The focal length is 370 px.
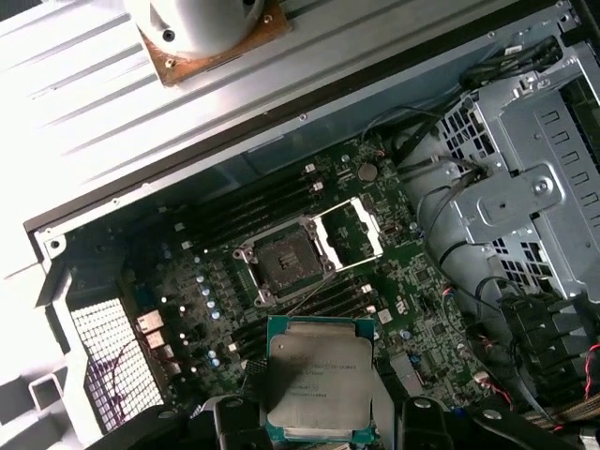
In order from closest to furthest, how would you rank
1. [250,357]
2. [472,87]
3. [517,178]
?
[517,178], [472,87], [250,357]

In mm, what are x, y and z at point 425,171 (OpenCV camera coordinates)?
(140, -63, 408)

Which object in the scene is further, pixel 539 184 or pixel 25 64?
pixel 25 64

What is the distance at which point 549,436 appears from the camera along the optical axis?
0.10 meters

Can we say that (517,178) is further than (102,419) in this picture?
Yes

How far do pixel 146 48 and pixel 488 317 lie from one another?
478mm

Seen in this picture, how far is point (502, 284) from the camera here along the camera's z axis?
0.40m

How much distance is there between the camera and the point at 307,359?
0.15 metres

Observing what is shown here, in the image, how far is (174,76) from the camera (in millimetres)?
416

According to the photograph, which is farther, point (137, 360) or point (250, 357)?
point (250, 357)

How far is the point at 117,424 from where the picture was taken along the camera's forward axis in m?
0.27

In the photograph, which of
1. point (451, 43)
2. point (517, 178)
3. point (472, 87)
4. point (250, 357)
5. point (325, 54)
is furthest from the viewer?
point (325, 54)

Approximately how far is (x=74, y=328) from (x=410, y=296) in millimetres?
305

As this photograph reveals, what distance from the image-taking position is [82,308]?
0.30 meters

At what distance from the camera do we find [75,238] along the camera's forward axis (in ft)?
0.92

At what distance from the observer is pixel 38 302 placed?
253mm

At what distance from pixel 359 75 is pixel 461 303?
10.89 inches

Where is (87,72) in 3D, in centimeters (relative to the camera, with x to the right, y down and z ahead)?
(-24.5, -18.2, 42.8)

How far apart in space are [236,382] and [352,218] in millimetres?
211

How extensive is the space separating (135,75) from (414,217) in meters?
0.35

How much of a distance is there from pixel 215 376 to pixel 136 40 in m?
0.39

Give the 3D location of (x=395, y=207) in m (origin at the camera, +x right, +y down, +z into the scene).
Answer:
(0.103, -0.022, 0.394)

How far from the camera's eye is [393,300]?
39.0 centimetres
